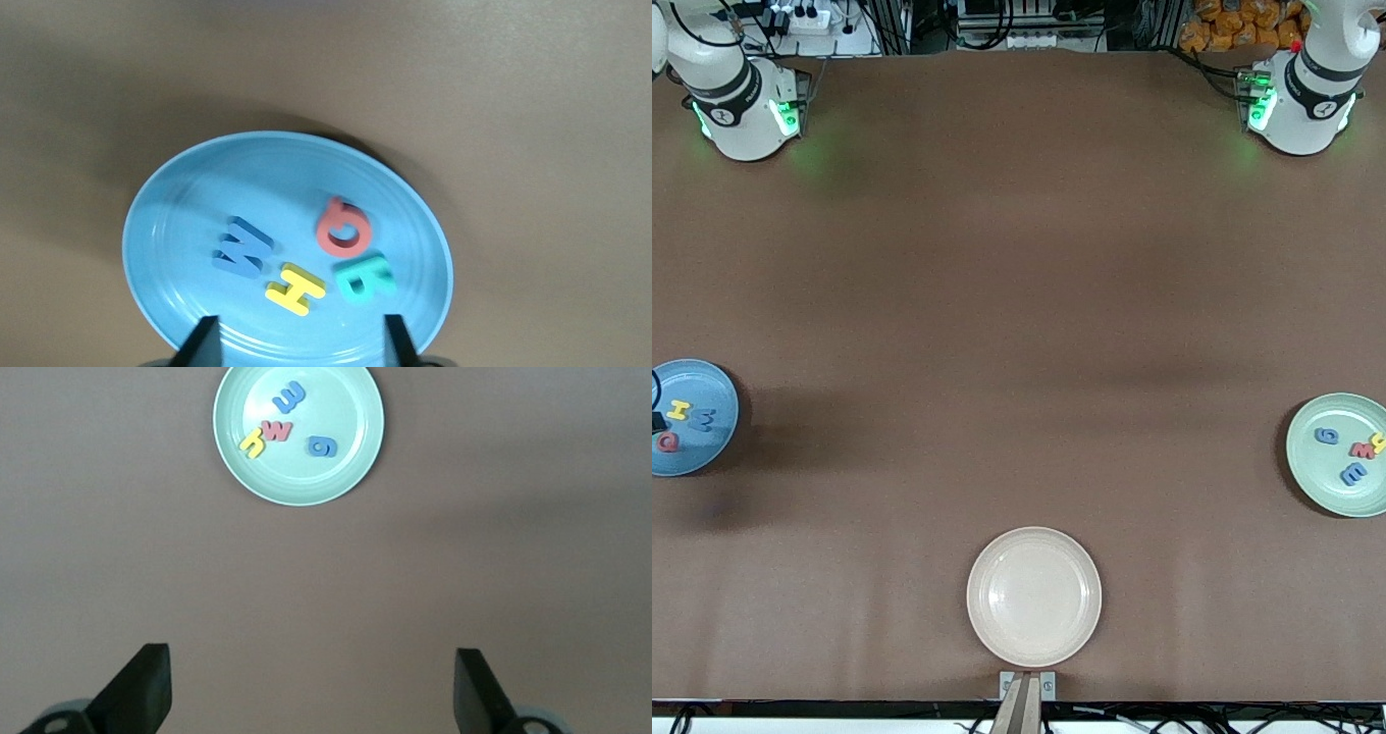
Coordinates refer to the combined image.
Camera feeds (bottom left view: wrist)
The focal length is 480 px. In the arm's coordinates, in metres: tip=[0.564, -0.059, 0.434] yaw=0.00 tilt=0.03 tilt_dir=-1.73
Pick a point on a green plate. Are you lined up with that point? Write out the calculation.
Green plate: at (347, 472)
Going straight down, the gripper lands at: (338, 497)
Offset right in the image: about 0.012 m
Offset up in the image: about 0.032 m
Image right, in the arm's axes = (cos(yaw), sin(yaw)) = (cos(0.00), sin(0.00)) = (1.000, 0.000)
Image up, in the arm's axes = (-sin(yaw), cos(yaw)) = (0.000, 1.000)
Move = offset right * image right + offset up * image up = 0.012 * (1.000, 0.000) + 0.032 * (0.000, 1.000) = (0.012, 0.032) m
New position = tip + move = (0.564, -0.059) + (0.012, 0.032) = (0.576, -0.027) m
Length of the move = sqrt(0.012^2 + 0.032^2) = 0.034 m
Lined up (within 0.02 m)? 0.034 >= 0.02, so no
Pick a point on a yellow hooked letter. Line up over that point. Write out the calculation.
Yellow hooked letter: at (251, 443)
Going straight down, the gripper lands at: (338, 497)
Offset right in the image: about -0.102 m
Offset up in the image: about 0.069 m
Image right, in the arm's axes = (cos(yaw), sin(yaw)) = (cos(0.00), sin(0.00)) = (1.000, 0.000)
Image up, in the arm's axes = (-sin(yaw), cos(yaw)) = (0.000, 1.000)
Move = offset right * image right + offset up * image up = -0.102 * (1.000, 0.000) + 0.069 * (0.000, 1.000) = (-0.102, 0.069) m
New position = tip + move = (0.564, -0.059) + (-0.102, 0.069) = (0.462, 0.010) m
Length of the move = sqrt((-0.102)^2 + 0.069^2) = 0.123 m
Lined up before moving (within 0.02 m)? 0.123 >= 0.02, so no
